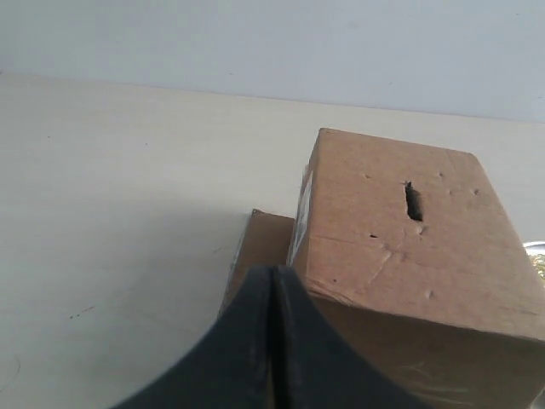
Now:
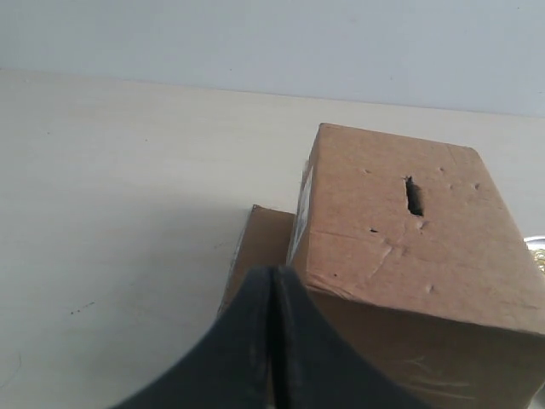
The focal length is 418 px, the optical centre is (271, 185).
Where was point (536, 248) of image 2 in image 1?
[536, 253]
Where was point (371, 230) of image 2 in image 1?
[371, 235]
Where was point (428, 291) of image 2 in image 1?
[428, 297]
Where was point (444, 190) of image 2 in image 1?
[444, 195]
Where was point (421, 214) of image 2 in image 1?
[420, 219]
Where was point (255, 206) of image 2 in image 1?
[254, 210]
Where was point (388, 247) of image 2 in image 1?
[388, 252]
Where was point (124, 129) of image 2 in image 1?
[125, 133]
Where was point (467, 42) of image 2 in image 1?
[466, 47]
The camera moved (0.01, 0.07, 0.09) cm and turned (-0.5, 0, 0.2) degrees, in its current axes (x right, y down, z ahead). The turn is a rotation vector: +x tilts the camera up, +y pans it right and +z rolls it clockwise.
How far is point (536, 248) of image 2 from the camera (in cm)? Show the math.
Same point in image 1: (536, 253)
Lens distortion: small
Corrected for the turn = (536, 253) rotated by (0.5, 0, -0.2) degrees = (536, 248)
Shift in x = 536 - 536 = 0 px, too small to triangulate
Estimated depth ≈ 41.4 cm
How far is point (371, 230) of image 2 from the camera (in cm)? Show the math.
Same point in image 1: (371, 235)
Lens distortion: small
Corrected for the turn = (371, 235) rotated by (0.5, 0, -0.2) degrees = (371, 231)
Shift in y = 231 - 230 = 1 px, too small to triangulate
Estimated depth ≈ 25.5 cm
